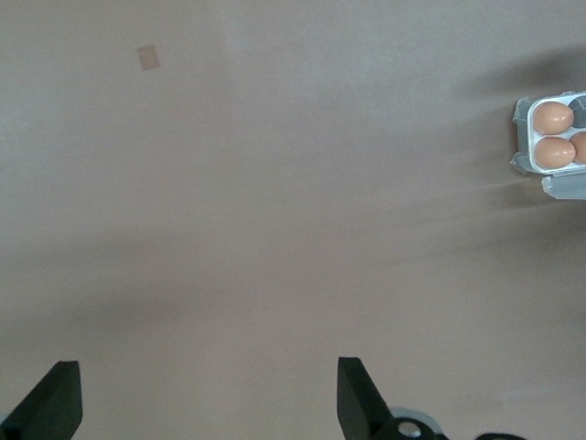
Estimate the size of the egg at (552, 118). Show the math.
True size ≈ 4.1 cm
Endpoints: (552, 101), (552, 134)
Apparent size = 134 - 101 = 33 px
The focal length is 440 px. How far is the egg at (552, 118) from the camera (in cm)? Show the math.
Distance from the camera = focal length * true size / apparent size = 440 * 4.1 / 33 = 54.7 cm
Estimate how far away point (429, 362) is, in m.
0.636
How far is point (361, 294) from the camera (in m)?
0.618
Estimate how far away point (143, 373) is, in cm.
62.9
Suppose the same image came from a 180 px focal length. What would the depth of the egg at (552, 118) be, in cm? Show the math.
Distance from the camera = focal length * true size / apparent size = 180 * 4.1 / 33 = 22.4 cm
